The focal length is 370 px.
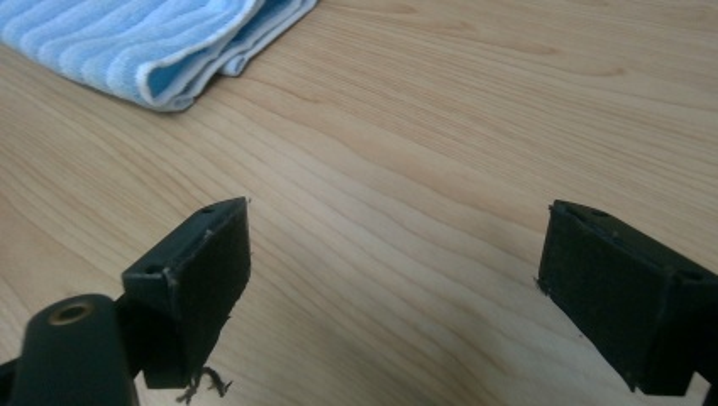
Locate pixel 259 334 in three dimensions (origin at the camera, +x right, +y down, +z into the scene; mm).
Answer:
(-33, 44, 123)

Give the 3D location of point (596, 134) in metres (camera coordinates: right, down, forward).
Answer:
(0.105, -0.030, 0.161)

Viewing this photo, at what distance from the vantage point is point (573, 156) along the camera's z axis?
0.510 ft

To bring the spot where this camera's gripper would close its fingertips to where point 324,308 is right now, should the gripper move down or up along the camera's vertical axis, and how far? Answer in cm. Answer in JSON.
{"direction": "down", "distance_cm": 3.0}

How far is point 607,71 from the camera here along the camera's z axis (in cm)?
18.3

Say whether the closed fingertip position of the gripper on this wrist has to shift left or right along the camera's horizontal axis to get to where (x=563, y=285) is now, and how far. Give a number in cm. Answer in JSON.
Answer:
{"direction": "right", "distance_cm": 4.0}

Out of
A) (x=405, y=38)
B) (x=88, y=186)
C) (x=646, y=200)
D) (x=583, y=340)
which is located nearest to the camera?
(x=583, y=340)

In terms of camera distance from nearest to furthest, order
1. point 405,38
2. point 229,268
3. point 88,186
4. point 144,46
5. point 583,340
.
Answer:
point 229,268, point 583,340, point 88,186, point 144,46, point 405,38

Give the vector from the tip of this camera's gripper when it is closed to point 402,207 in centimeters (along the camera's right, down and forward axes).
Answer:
(0.9, -0.5, 3.4)

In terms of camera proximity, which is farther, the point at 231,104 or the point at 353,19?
the point at 353,19

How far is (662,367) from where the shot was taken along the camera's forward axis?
64mm

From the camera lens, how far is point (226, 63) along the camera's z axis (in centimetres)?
19.5

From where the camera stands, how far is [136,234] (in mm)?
147

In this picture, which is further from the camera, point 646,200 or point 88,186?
point 88,186

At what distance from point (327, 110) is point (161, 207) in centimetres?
8.6

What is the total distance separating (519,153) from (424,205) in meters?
0.05

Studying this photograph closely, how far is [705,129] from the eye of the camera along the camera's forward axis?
159mm

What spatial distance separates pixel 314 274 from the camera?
133 millimetres

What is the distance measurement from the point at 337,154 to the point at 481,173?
62 millimetres

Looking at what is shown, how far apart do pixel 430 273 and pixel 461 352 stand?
0.091 ft

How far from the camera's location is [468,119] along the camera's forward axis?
0.17 m

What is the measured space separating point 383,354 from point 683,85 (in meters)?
0.19

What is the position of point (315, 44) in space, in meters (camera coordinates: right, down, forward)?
(-0.024, -0.090, 0.209)

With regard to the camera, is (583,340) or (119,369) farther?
(583,340)

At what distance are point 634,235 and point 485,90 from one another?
0.12 metres

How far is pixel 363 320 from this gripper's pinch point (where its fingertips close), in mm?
36

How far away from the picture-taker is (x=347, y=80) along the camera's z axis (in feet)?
0.63
